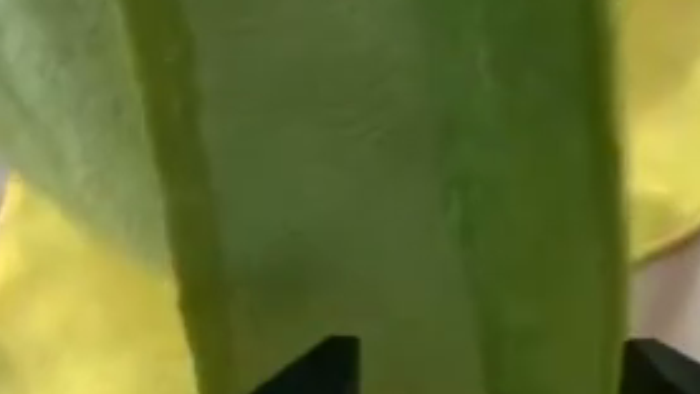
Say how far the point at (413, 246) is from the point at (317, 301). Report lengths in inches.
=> 0.6 inches
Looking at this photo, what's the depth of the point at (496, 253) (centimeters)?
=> 11.5 centimeters
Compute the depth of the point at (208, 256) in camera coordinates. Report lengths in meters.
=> 0.115 meters
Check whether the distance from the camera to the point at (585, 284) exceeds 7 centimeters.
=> yes
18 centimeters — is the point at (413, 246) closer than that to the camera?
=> yes
